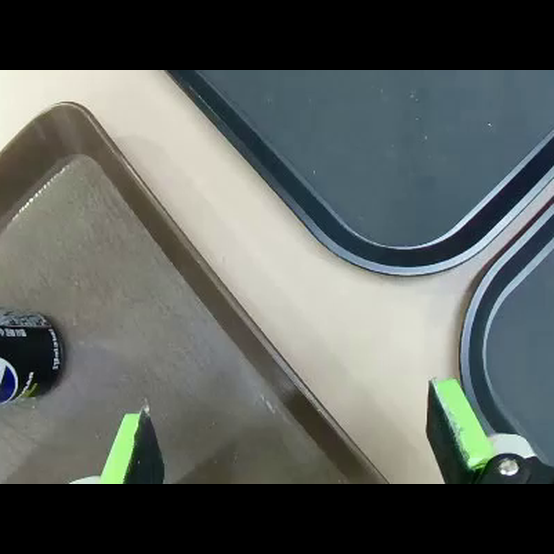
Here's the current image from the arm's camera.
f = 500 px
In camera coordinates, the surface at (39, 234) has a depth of 26.8 centimetres.
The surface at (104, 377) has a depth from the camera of 25.5 centimetres.
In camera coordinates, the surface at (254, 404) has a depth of 24.3 centimetres.
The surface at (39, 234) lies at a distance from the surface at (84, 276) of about 4.1 centimetres.
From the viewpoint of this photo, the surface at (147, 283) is 25.5 centimetres away.
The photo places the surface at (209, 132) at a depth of 26.0 centimetres.
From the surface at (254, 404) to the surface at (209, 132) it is 14.4 centimetres.
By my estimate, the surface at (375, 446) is 23.6 centimetres from the camera.
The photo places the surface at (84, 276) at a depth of 26.1 centimetres.
